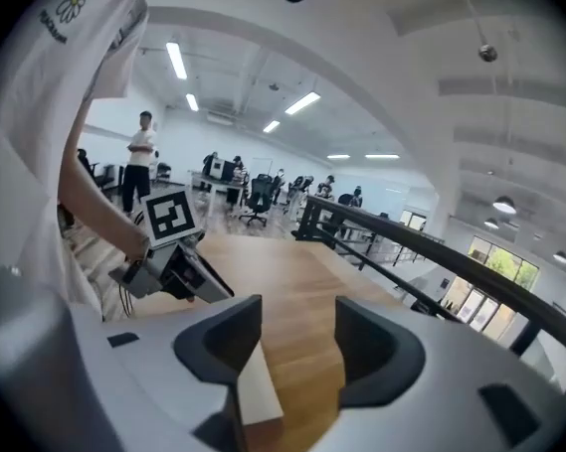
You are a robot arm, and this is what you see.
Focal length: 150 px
<question>Is pixel (242, 148) less than 3000 millimeters away from where the picture was taken?
[1] Yes
[2] No</question>
<answer>2</answer>
<question>Is distance camera to pixel (168, 238) smaller than 80 millimeters?
[1] Yes
[2] No</question>
<answer>2</answer>
<question>Say whether pixel (201, 148) sits closer to the lens than pixel (371, 348) does.
[1] Yes
[2] No</question>
<answer>2</answer>
<question>which is nearer, pixel (165, 259) or pixel (290, 343)
[1] pixel (290, 343)
[2] pixel (165, 259)</question>
<answer>2</answer>
<question>I'm checking: pixel (203, 135) further than 10000 millimeters from the camera?
[1] Yes
[2] No</question>
<answer>2</answer>
